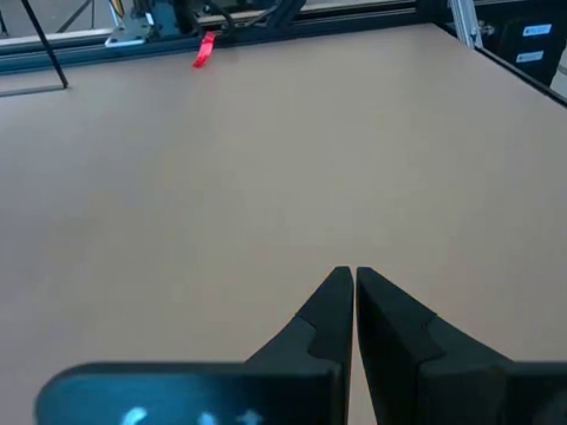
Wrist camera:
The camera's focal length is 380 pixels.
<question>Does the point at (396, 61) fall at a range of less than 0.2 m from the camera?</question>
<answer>Nope</answer>
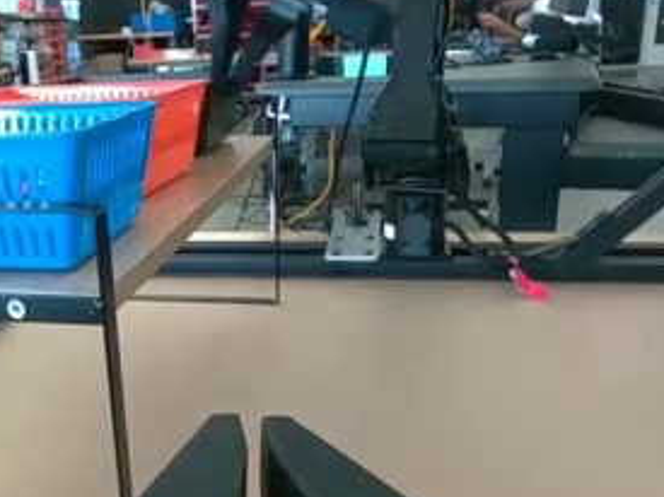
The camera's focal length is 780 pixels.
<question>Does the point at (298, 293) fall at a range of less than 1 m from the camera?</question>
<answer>Yep</answer>
